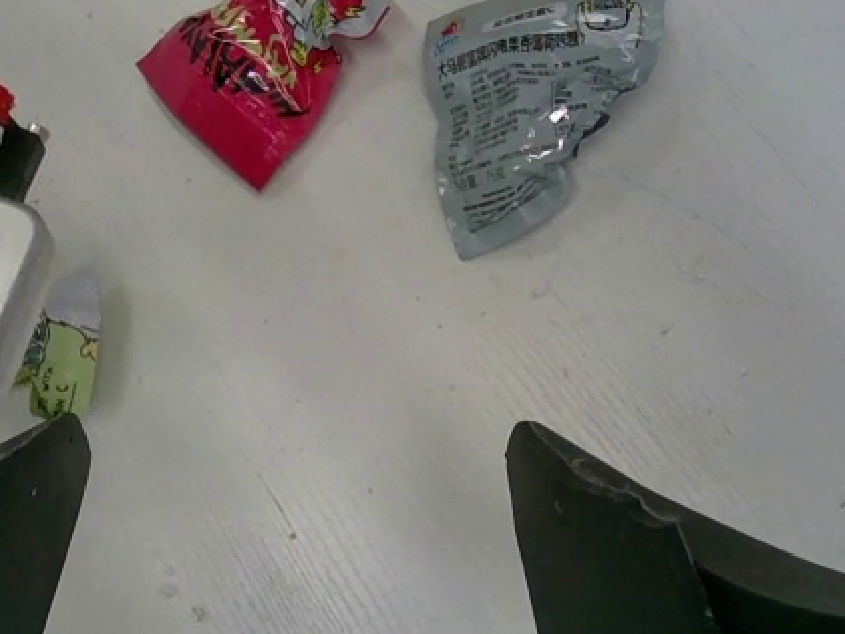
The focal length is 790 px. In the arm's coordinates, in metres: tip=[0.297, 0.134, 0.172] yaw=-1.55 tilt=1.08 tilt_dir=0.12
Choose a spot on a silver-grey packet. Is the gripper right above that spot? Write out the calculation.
Silver-grey packet: pixel (526, 69)
Going straight down, the gripper lands at: (388, 468)
Offset right in the picture ≈ 0.055 m
Offset up in the picture ≈ 0.142 m
Picture right, in the arm's axes = (cos(yaw), sin(yaw)) = (cos(-1.55), sin(-1.55)) = (0.021, -1.000)
Picture up, in the arm's axes = (-sin(yaw), cos(yaw)) = (1.000, 0.021)
Move = offset right × picture right + offset up × picture up = 0.055 × (0.021, -1.000) + 0.142 × (1.000, 0.021) = (0.143, -0.052) m
Goal = tip + move = (0.297, 0.134) + (0.143, -0.052) = (0.440, 0.082) m
Length of the move = √(0.143² + (-0.052)²) = 0.152 m
Lined up (within 0.02 m)? 0.152 ≥ 0.02, so no
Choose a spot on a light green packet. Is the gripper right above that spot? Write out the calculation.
Light green packet: pixel (57, 371)
Going straight down, the gripper lands at: (388, 468)
Offset right in the picture ≈ -0.129 m
Offset up in the picture ≈ 0.037 m
Picture right, in the arm's axes = (cos(yaw), sin(yaw)) = (cos(-1.55), sin(-1.55)) = (0.021, -1.000)
Picture up, in the arm's axes = (-sin(yaw), cos(yaw)) = (1.000, 0.021)
Move = offset right × picture right + offset up × picture up = -0.129 × (0.021, -1.000) + 0.037 × (1.000, 0.021) = (0.034, 0.130) m
Goal = tip + move = (0.297, 0.134) + (0.034, 0.130) = (0.331, 0.264) m
Length of the move = √(0.034² + 0.130²) = 0.134 m
Lined up (within 0.02 m)? 0.134 ≥ 0.02, so no
